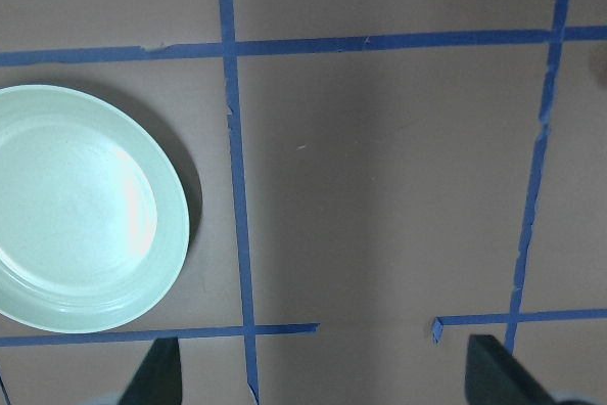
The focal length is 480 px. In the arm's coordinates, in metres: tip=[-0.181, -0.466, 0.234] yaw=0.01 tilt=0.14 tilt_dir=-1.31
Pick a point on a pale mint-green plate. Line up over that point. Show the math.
Pale mint-green plate: pixel (72, 218)
Going straight down, the gripper lands at: (297, 181)
Gap right in the picture ≈ -0.181 m
Gap up in the picture ≈ -0.023 m
Picture right, in the arm's axes = (cos(yaw), sin(yaw)) = (cos(0.01), sin(0.01)) = (1.000, 0.010)
Picture up, in the arm's axes = (-sin(yaw), cos(yaw)) = (-0.010, 1.000)
Move = gap right × picture right + gap up × picture up = -0.181 × (1.000, 0.010) + (-0.023) × (-0.010, 1.000) = (-0.181, -0.025) m
Target = tip + move = (-0.181, -0.466) + (-0.181, -0.025) = (-0.362, -0.491) m
Distance to move = √((-0.181)² + (-0.025)²) = 0.183 m
Lined up before moving (within 0.02 m)? 0.183 ≥ 0.02, so no
